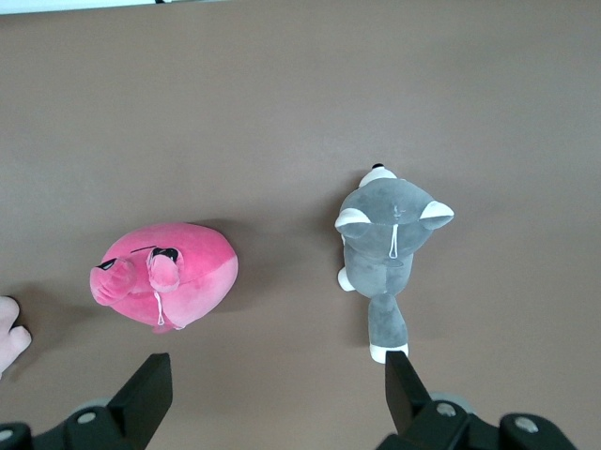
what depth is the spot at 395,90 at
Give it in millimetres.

Approx. 561 mm.

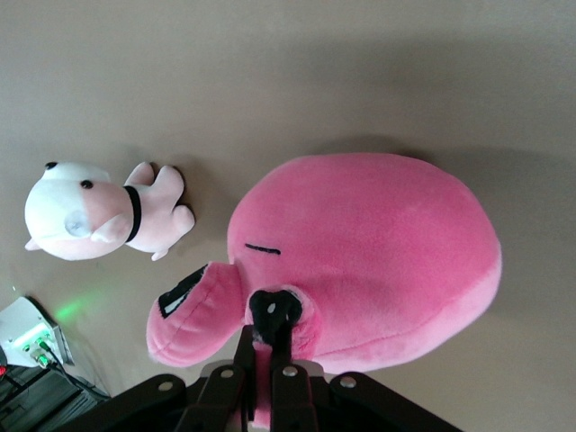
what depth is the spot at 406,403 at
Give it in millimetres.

Approx. 99 mm.

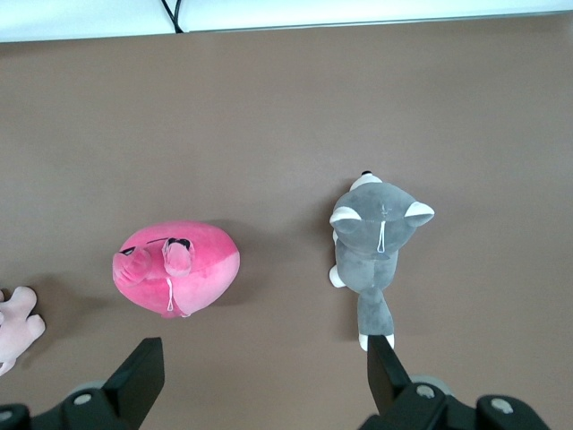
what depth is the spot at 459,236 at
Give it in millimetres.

Approx. 623 mm.

